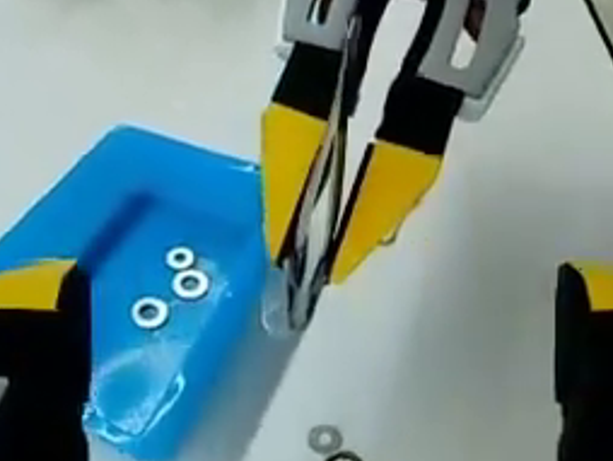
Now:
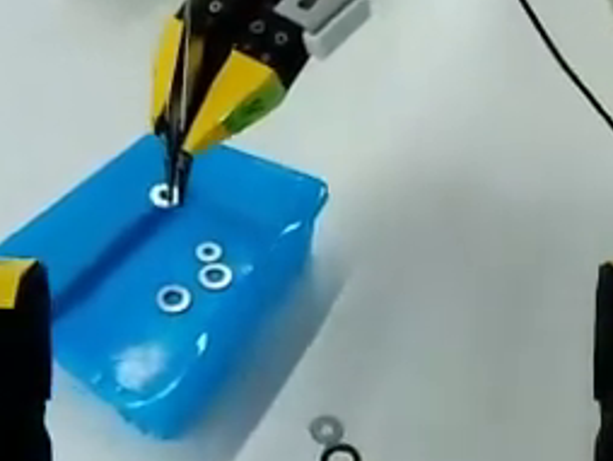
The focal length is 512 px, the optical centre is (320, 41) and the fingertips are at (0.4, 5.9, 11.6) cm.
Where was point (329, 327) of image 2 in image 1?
[314, 333]
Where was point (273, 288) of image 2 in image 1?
[251, 294]
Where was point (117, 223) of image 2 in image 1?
[86, 231]
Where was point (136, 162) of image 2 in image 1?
[98, 165]
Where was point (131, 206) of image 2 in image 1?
[98, 212]
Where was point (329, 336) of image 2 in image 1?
[315, 343]
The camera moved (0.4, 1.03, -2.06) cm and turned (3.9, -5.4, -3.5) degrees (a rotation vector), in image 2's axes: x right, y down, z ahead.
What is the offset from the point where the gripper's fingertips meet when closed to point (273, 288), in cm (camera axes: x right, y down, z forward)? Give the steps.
Match in image 1: (251, 294)
Lens distortion: large, but it has little effect on this depth
Without the rotation = (251, 294) rotated by (-3.9, 5.4, 3.5) degrees = (281, 333)
Shift in y = 333 − 288 = 45 px
Pixels from centre = 333 − 41 = 292 px
Depth = (focal length × move down − pixels from centre × move ahead) / shift = (512 × 1.03 − 292 × (-2.06)) / 45 = (527.36 − (-601.52)) / 45 = 1128.88 / 45 = 25.1 cm
Right of the camera ≈ -2.5 cm
Down from the camera ≈ 13.3 cm
Offset = (right, down, depth) − fingertips = (-2.5, 13.3, 25.1) − (0.4, 5.9, 11.6) = (-2.9, 7.4, 13.5) cm
Between the fingers? no
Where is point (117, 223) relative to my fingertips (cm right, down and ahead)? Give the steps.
Match in image 1: (86, 231)
Lens distortion: too large to triangulate
Depth ≈ 28.2 cm
Right of the camera ≈ -12.5 cm
Down from the camera ≈ 11.2 cm
Offset = (right, down, depth) − fingertips = (-12.5, 11.2, 28.2) − (0.4, 5.9, 11.6) = (-12.9, 5.3, 16.6) cm
Between the fingers? no
